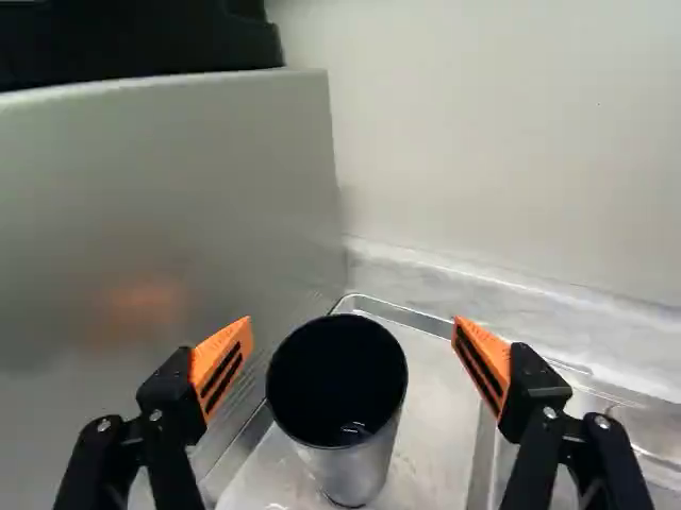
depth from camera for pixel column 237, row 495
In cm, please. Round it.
23 centimetres

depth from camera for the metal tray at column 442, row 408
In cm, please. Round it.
29 centimetres

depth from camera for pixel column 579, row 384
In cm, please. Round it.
31 centimetres

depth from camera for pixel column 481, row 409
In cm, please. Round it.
28 centimetres

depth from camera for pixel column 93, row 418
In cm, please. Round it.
14 centimetres

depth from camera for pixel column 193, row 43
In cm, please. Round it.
17 centimetres

